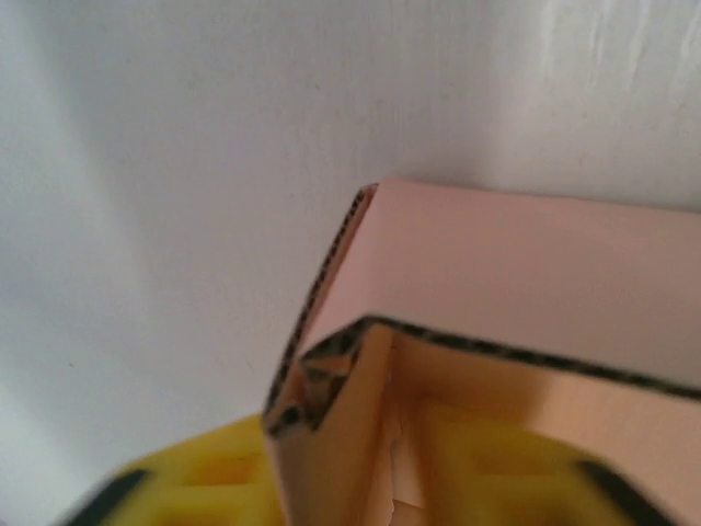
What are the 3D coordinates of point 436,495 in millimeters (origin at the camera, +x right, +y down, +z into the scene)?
(13, 35, 64)

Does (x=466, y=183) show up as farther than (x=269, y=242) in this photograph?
No

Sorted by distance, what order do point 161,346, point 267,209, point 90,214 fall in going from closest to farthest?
1. point 267,209
2. point 90,214
3. point 161,346

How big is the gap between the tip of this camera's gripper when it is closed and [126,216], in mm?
70

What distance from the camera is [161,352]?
12.9 cm

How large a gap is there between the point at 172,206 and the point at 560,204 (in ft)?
0.245

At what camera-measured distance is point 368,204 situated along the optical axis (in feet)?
0.229

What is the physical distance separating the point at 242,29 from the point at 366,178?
0.029 metres

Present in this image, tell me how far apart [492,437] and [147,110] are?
8.5 centimetres

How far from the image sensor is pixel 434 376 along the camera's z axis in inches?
3.34

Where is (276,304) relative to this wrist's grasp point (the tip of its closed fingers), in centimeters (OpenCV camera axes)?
(-1.8, -2.5, 0.4)

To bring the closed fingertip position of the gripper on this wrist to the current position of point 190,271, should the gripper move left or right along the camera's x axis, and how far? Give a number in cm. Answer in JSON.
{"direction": "left", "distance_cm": 3.9}

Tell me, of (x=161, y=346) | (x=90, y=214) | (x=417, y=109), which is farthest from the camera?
(x=161, y=346)

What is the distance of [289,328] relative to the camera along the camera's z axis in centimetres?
10.0

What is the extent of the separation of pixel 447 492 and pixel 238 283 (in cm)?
6.1

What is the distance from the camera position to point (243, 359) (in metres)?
0.115

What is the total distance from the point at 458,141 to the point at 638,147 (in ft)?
0.074

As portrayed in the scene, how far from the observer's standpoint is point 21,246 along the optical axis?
12.5cm

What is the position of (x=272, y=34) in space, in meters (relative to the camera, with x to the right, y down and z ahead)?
(-0.011, -0.034, 0.063)

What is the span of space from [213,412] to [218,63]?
0.109 metres

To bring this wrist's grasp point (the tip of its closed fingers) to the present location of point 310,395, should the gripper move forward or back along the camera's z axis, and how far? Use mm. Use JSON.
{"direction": "back", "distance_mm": 41}

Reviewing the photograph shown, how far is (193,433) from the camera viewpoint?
154 mm

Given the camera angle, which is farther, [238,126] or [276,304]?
[276,304]

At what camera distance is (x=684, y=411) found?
0.239 ft

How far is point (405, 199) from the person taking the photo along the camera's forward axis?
0.066 metres

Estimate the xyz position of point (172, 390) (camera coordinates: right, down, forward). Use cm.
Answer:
(-5.8, 4.2, 14.1)

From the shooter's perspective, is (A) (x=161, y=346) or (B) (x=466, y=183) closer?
(B) (x=466, y=183)
